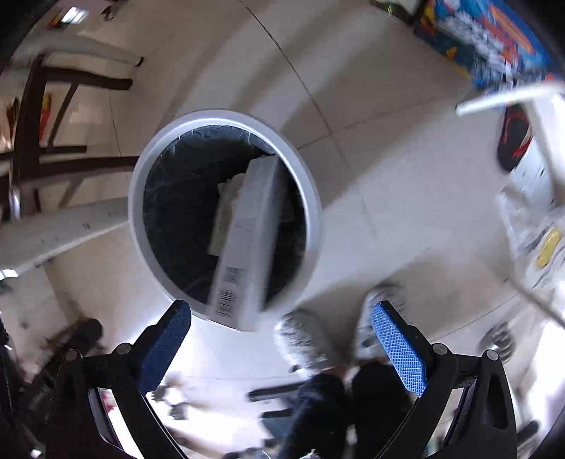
(1) Of the bin at (x=136, y=212) and point (x=248, y=392), which lies nearer to the camera?
Solution: The bin at (x=136, y=212)
(2) Depth reading at the long grey box at (x=247, y=240)? Measure in cm. No need to be exact.
Solution: 22 centimeters
(3) is point (x=130, y=127) behind point (x=360, y=209) depth-wise
Solution: Yes
